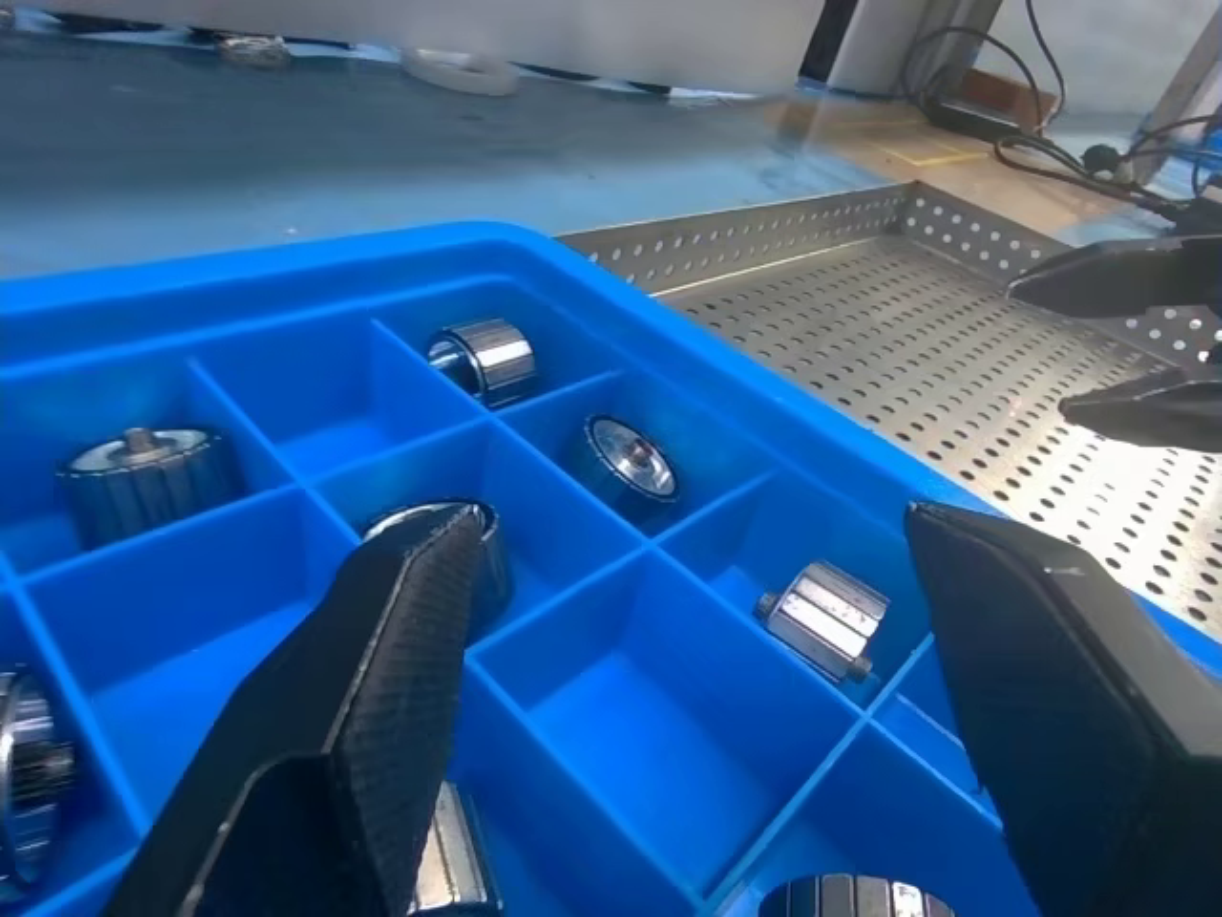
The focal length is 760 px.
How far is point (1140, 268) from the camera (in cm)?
24.4
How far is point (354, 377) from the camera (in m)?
0.220
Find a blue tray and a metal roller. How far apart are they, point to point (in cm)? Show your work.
Blue tray: at (655, 763), depth ≈ 16.5 cm
Metal roller: at (485, 358), depth ≈ 22.4 cm
Gap across the image ≈ 10.8 cm
Depth gap = 22.4 − 16.5 = 5.9 cm
Total distance = √(gap across the image² + depth gap²) = √(10.8² + 5.9²) = 12.3 cm
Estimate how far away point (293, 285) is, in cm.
19.9
